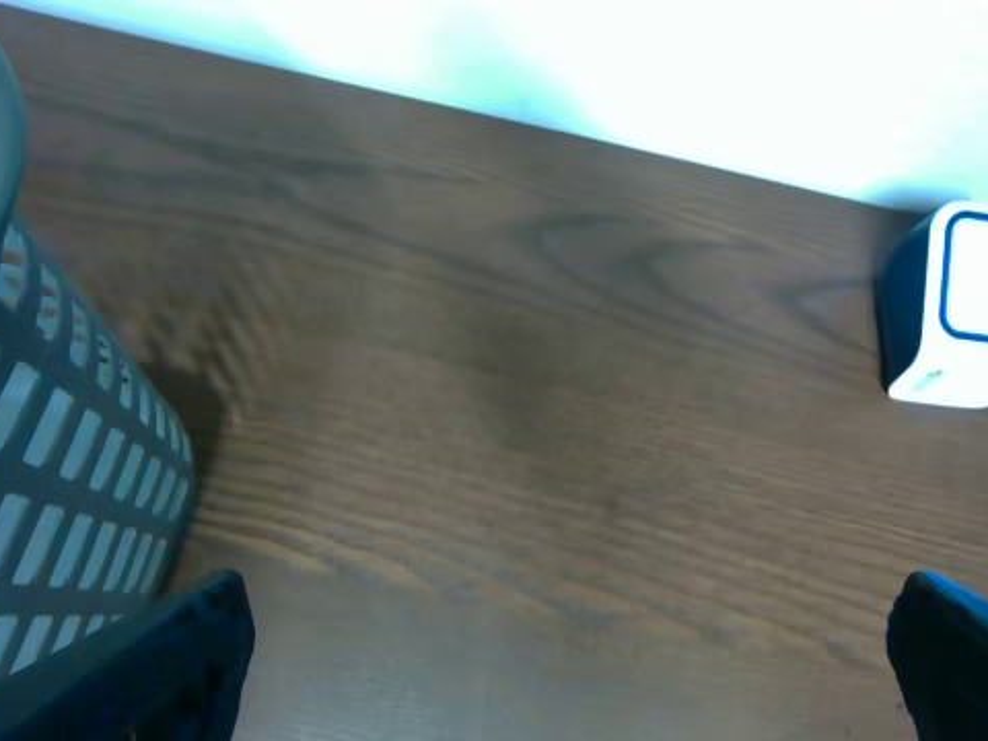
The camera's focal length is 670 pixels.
**Question:** To center the gripper on the grey basket at column 50, row 453, go left or right?
**Answer:** Left, I think.

**Question:** Approach-axis distance from fingertips to the grey basket at column 50, row 453, please. (in centimeters)
**Answer:** About 11.9 cm.

